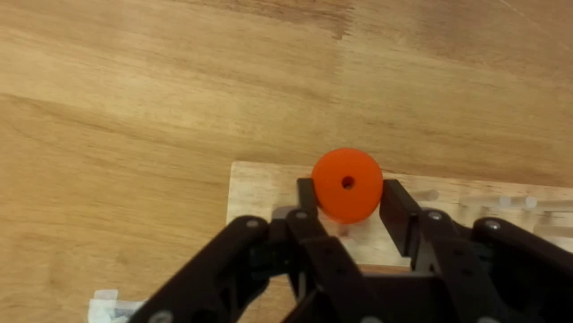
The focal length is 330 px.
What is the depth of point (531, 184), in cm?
21.6
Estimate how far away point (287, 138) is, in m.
0.21
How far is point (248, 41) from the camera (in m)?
0.21
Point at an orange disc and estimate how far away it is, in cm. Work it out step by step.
Location: (348, 168)
Edge pixels: (339, 149), (359, 222)
Span in pixels = √((359 − 339)² + (222 − 149)²) = 76 px
Actual span ≈ 3.7 cm
Distance = focal length × actual span / span in pixels = 330 × 3.7 / 76 = 16.1 cm
